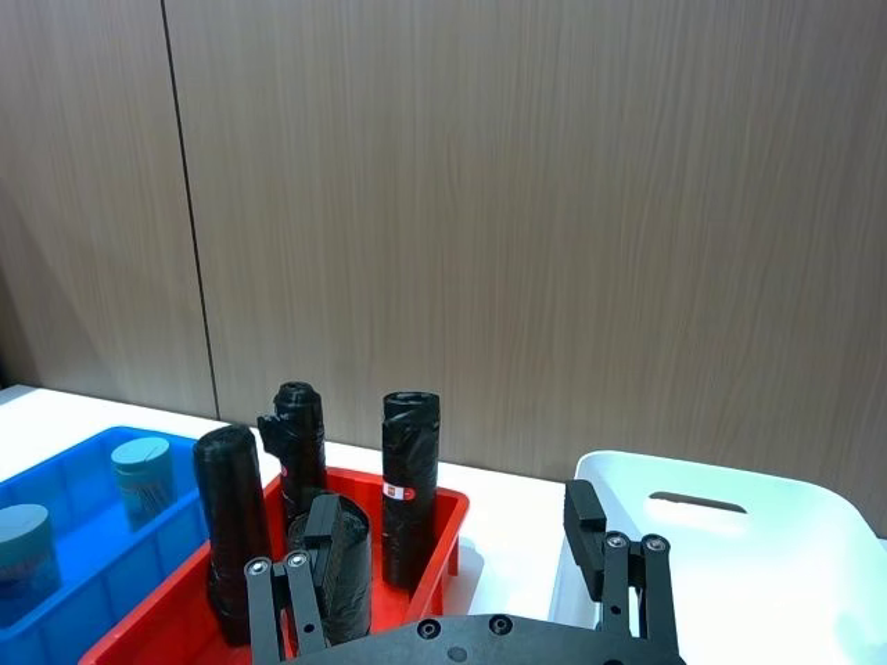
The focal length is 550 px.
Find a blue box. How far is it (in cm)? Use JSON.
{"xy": [112, 564], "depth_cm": 38.9}
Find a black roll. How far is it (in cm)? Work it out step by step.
Pixel: (226, 460)
Edges: (210, 538), (266, 532)
Apparent size = sqrt((266 - 210)**2 + (538 - 532)**2) = 56 px
Physical size ~ 3.7 cm
Depth = focal length * physical size / apparent size = 550 * 3.7 / 56 = 36.3 cm
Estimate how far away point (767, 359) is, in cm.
51.5
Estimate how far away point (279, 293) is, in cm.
66.1
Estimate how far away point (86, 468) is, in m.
0.54
